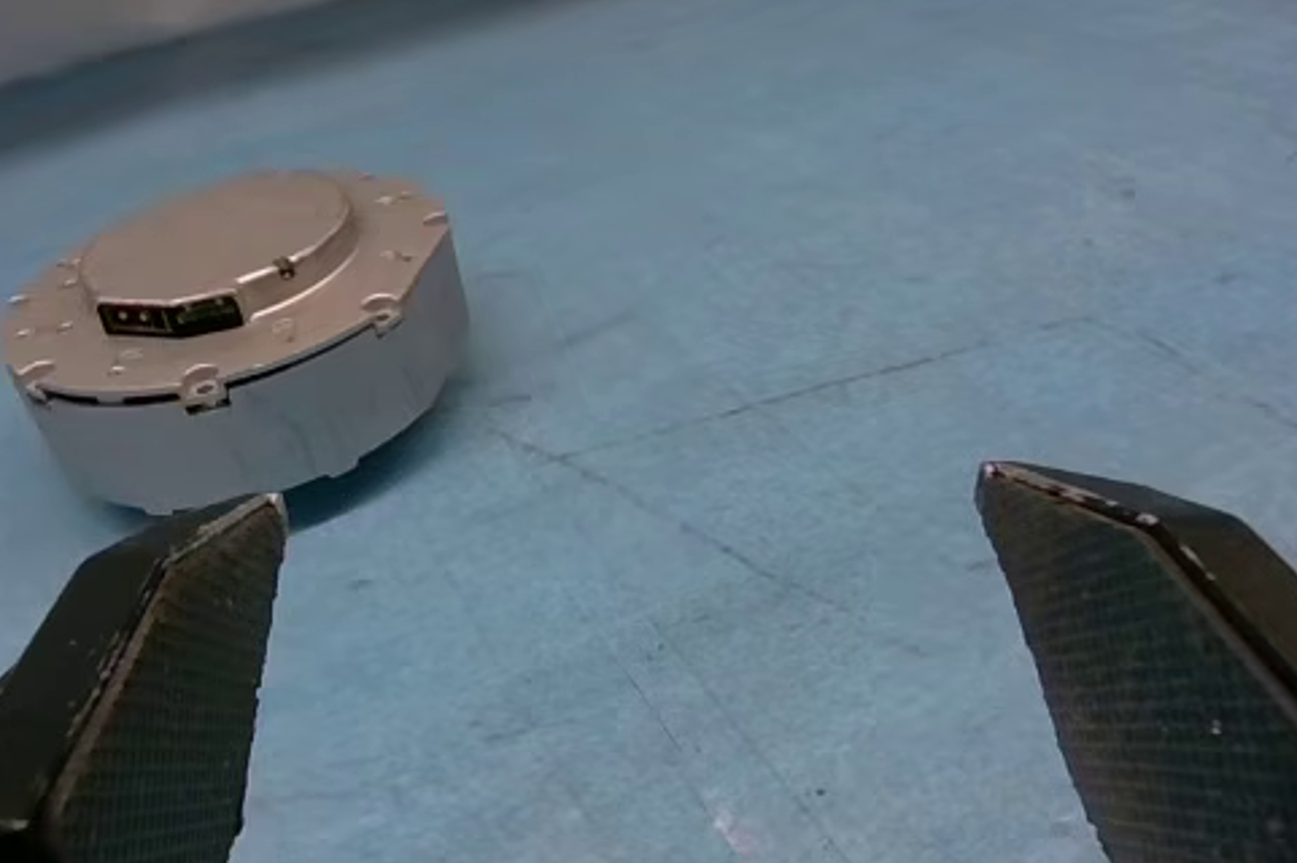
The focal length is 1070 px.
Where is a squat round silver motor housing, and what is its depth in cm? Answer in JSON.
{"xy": [265, 324], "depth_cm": 22.1}
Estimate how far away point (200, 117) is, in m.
0.460
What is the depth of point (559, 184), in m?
0.341
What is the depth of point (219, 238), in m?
0.239
